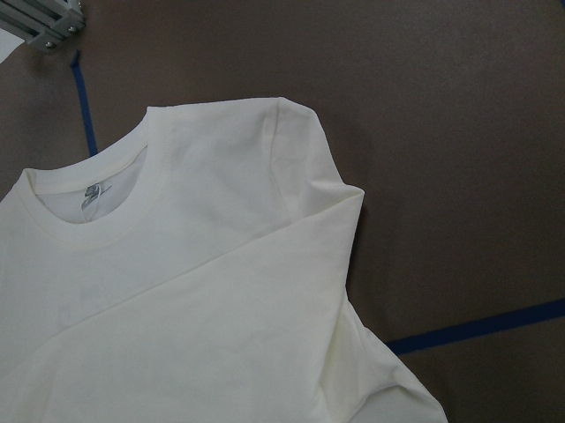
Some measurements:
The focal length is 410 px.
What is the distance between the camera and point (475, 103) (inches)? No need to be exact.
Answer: From the lens, point (475, 103) is about 11 inches away.
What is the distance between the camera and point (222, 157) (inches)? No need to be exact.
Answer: From the lens, point (222, 157) is about 14 inches away.
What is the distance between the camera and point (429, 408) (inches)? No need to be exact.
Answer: From the lens, point (429, 408) is about 10 inches away.
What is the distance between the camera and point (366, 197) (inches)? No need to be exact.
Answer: From the lens, point (366, 197) is about 12 inches away.
